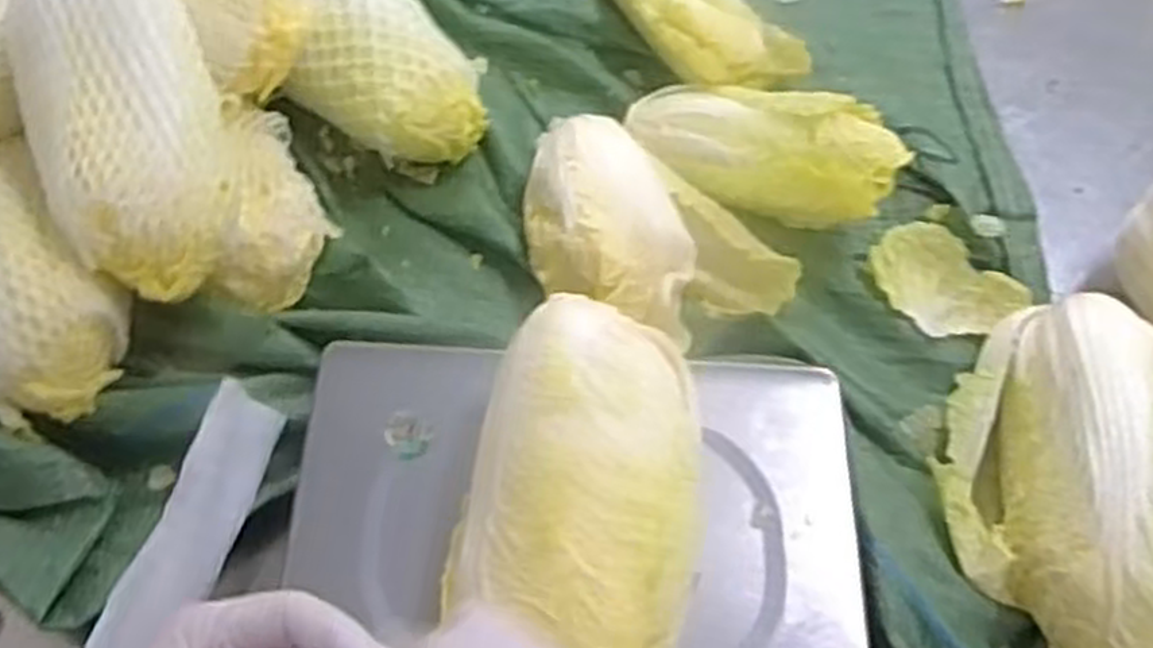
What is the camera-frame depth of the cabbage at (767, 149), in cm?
76.8
